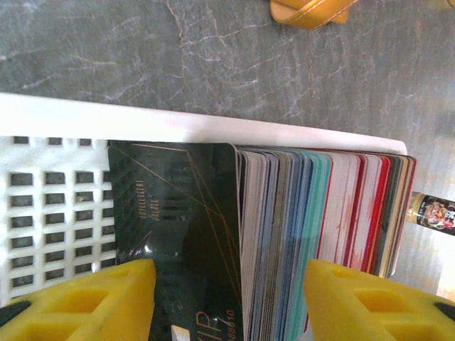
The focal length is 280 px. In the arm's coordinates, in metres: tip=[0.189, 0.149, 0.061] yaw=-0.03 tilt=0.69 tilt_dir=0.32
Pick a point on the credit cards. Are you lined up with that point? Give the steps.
Credit cards: pixel (313, 214)
Spot straight below the gripper: (231, 272)
Offset right in the image ~ 0.040 m
Offset up in the image ~ 0.011 m
Image right, in the arm's axes = (cos(yaw), sin(yaw)) = (cos(-0.03), sin(-0.03)) = (1.000, -0.030)
Image up, in the arm's axes = (-sin(yaw), cos(yaw)) = (0.030, 1.000)
Move = offset right * image right + offset up * image up = 0.040 * (1.000, -0.030) + 0.011 * (0.030, 1.000) = (0.040, 0.010) m
New position = tip + move = (0.189, 0.149) + (0.040, 0.010) = (0.229, 0.159) m
Length of the move = sqrt(0.040**2 + 0.010**2) = 0.041 m
Lined up (within 0.02 m)? 0.041 >= 0.02, so no
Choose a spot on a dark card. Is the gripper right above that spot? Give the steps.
Dark card: pixel (178, 214)
Spot straight below the gripper: (231, 272)
Offset right in the image ~ -0.014 m
Offset up in the image ~ 0.021 m
Image right, in the arm's axes = (cos(yaw), sin(yaw)) = (cos(-0.03), sin(-0.03)) = (1.000, -0.030)
Image up, in the arm's axes = (-sin(yaw), cos(yaw)) = (0.030, 1.000)
Move = offset right * image right + offset up * image up = -0.014 * (1.000, -0.030) + 0.021 * (0.030, 1.000) = (-0.013, 0.021) m
New position = tip + move = (0.189, 0.149) + (-0.013, 0.021) = (0.176, 0.170) m
Length of the move = sqrt((-0.013)**2 + 0.021**2) = 0.025 m
Lined up (within 0.02 m)? 0.025 >= 0.02, so no
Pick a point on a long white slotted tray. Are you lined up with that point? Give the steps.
Long white slotted tray: pixel (57, 206)
Spot straight below the gripper: (231, 272)
Offset right in the image ~ -0.043 m
Offset up in the image ~ 0.020 m
Image right, in the arm's axes = (cos(yaw), sin(yaw)) = (cos(-0.03), sin(-0.03)) = (1.000, -0.030)
Image up, in the arm's axes = (-sin(yaw), cos(yaw)) = (0.030, 1.000)
Move = offset right * image right + offset up * image up = -0.043 * (1.000, -0.030) + 0.020 * (0.030, 1.000) = (-0.042, 0.021) m
New position = tip + move = (0.189, 0.149) + (-0.042, 0.021) = (0.147, 0.170) m
Length of the move = sqrt((-0.042)**2 + 0.021**2) = 0.047 m
Lined up (within 0.02 m)? 0.047 >= 0.02, so no
